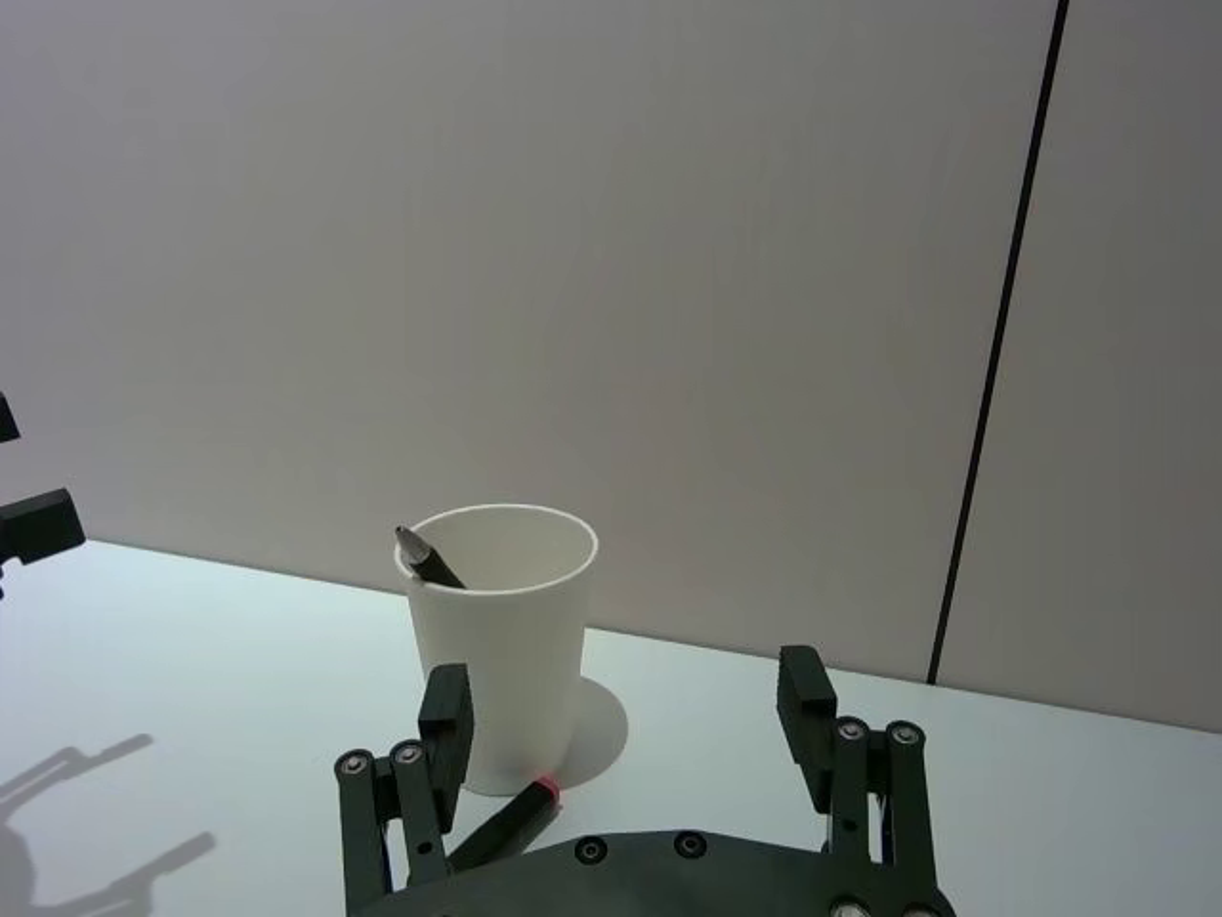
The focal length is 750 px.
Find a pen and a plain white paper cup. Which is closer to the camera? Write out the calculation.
Pen: pixel (422, 554), depth ≈ 31.2 cm
Plain white paper cup: pixel (524, 558), depth ≈ 37.7 cm
Depths: 31.2 < 37.7
Closer: pen
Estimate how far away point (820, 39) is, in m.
0.331
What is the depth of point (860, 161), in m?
0.345
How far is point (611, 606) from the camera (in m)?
0.478
